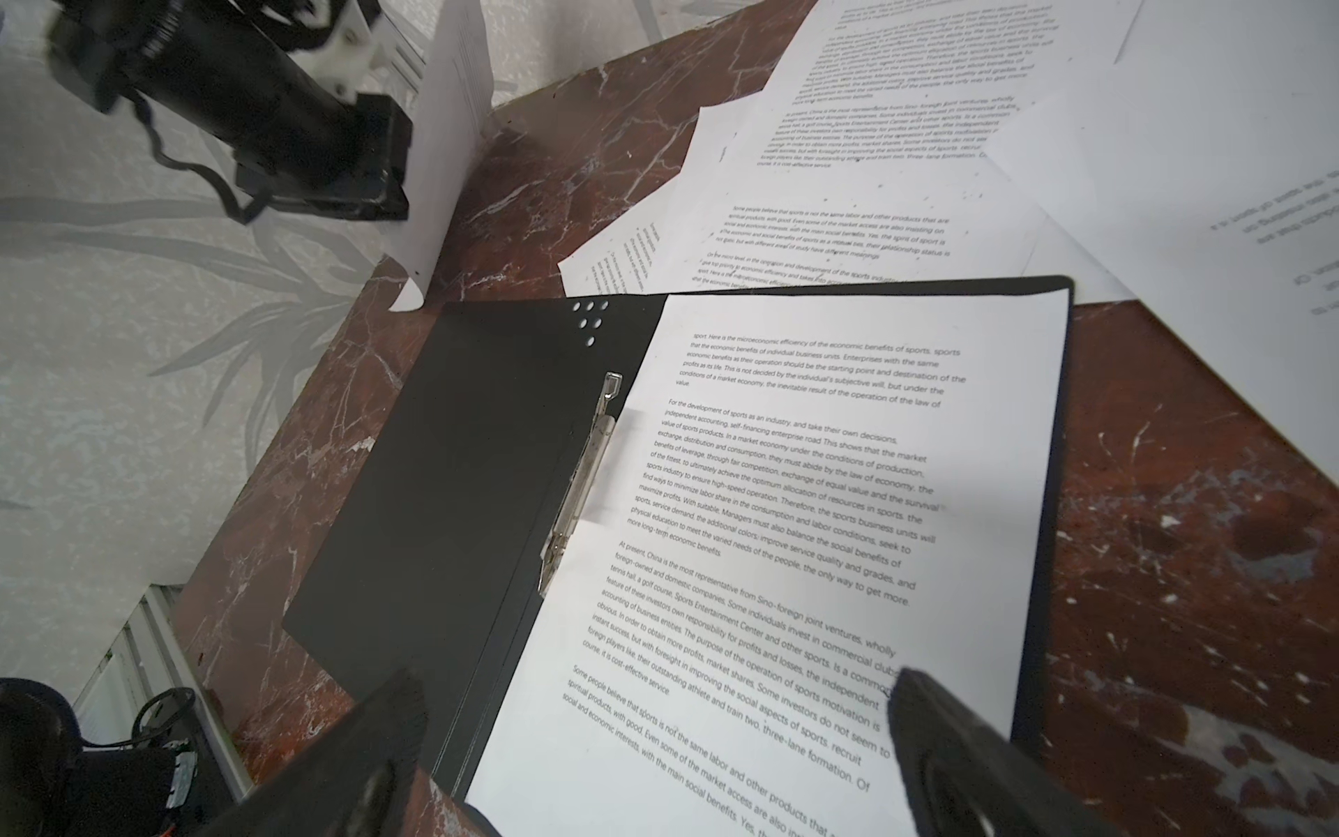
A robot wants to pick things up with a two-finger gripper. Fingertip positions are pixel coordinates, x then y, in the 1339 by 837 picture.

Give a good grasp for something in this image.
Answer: [[569, 470], [638, 496]]

